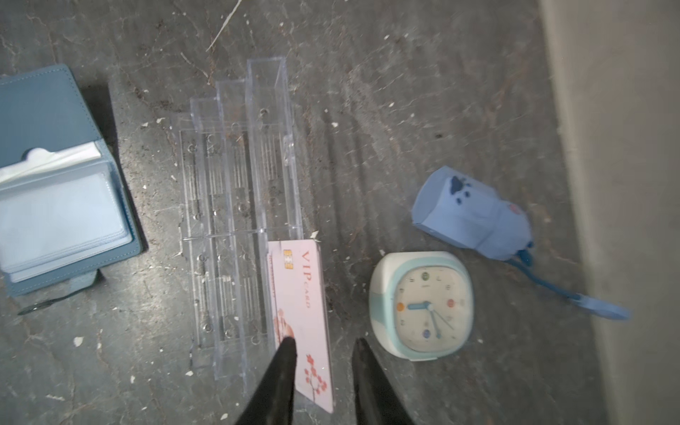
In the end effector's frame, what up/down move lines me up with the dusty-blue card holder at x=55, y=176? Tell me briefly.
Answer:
Go 2.3 cm up.
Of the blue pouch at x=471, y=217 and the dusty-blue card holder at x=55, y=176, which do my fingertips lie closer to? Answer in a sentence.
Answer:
The hand is nearer to either the blue pouch at x=471, y=217 or the dusty-blue card holder at x=55, y=176, and that one is the blue pouch.
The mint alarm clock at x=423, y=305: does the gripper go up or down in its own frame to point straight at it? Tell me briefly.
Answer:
Move down.
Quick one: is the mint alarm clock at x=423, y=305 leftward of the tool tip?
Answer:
no
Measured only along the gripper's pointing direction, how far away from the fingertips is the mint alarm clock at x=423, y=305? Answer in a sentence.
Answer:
Along where the gripper points, the separation between its tips and the mint alarm clock at x=423, y=305 is 10.4 cm.
